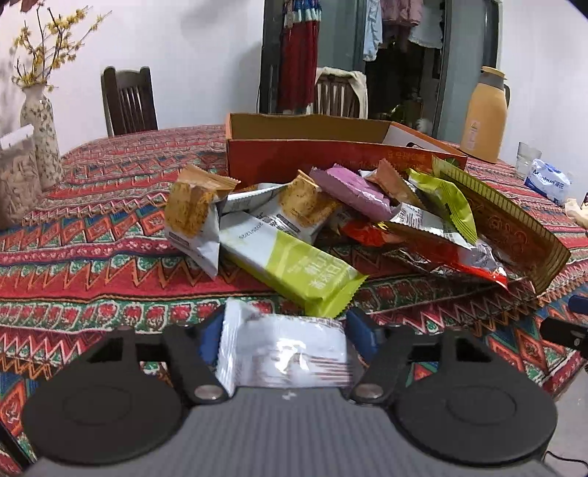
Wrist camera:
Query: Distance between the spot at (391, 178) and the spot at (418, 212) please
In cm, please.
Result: About 4.6 centimeters
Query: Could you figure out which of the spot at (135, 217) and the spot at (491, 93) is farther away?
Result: The spot at (491, 93)
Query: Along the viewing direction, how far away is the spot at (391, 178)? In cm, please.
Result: About 23.3 centimeters
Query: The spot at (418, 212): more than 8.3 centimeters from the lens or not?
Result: Yes
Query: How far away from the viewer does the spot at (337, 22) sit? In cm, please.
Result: About 163.4 centimeters
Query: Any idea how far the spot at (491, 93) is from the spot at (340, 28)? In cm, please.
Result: About 168.4 centimeters
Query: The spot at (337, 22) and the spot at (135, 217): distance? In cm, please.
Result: About 227.9 centimeters
